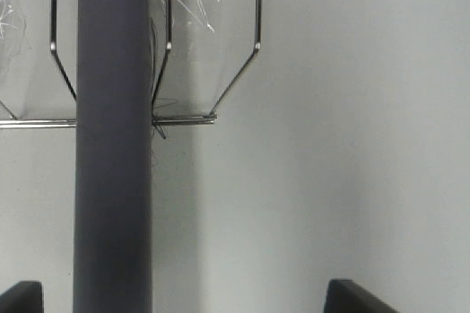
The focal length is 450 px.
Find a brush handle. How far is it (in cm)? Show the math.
Location: (112, 230)
Endpoints: (74, 210), (151, 210)
Size in the image = 151 - 74 = 77 px
True size ≈ 2.7 cm
Depth = focal length × true size / size in the image = 450 × 2.7 / 77 = 15.8 cm
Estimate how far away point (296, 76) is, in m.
0.273
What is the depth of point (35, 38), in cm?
25.5
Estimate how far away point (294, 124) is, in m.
0.273
